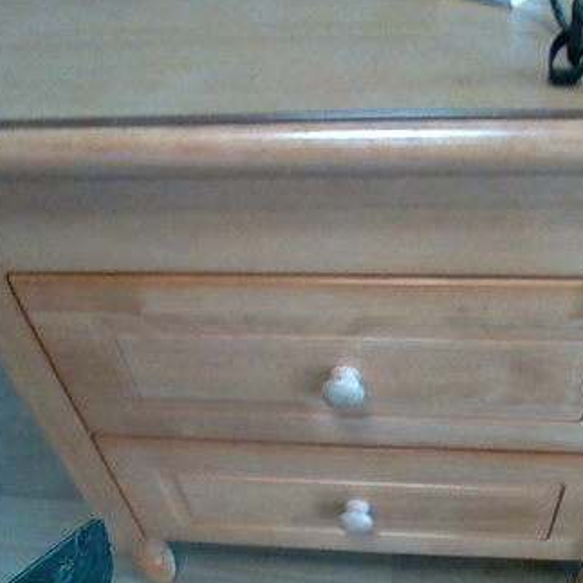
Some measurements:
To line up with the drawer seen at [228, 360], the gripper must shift left.
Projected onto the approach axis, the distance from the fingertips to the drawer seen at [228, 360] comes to 13 in.
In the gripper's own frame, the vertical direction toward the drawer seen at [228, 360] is down.
